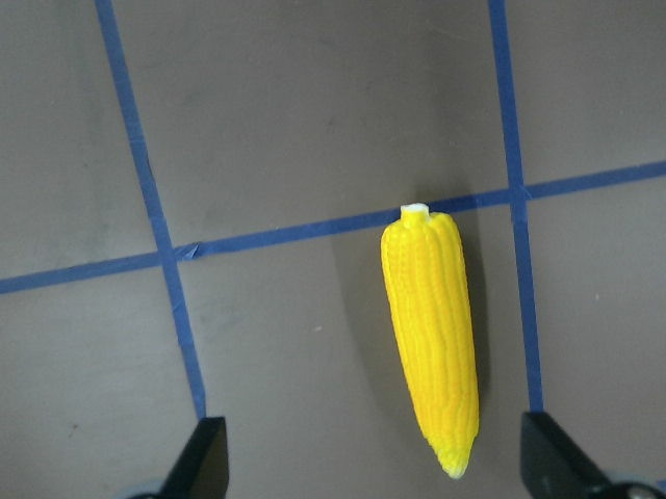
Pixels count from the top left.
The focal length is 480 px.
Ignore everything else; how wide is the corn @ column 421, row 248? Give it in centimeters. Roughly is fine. It's about 5 cm across.
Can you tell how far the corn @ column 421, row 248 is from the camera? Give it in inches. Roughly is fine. I'd estimate 11 in.
